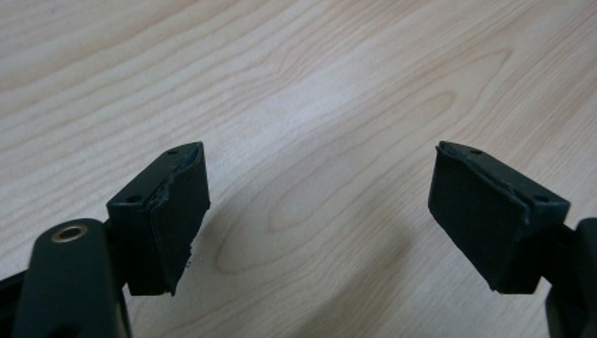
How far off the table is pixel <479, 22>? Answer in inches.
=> roughly 0.0 inches
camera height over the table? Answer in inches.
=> roughly 4.3 inches
